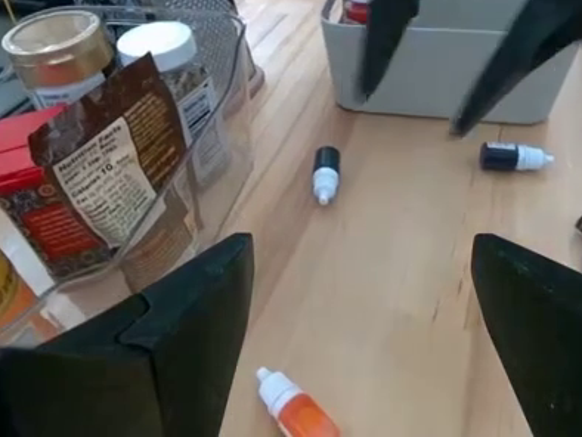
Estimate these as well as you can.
[request] Poking the grey tray at (455, 31) so it moves away from the image's vertical centre line: left or right side?
[reply] left
[request] Pushing the grey tray at (455, 31) from its left side in the image, would it travel toward the middle or the edge of the photo?
[reply] the edge
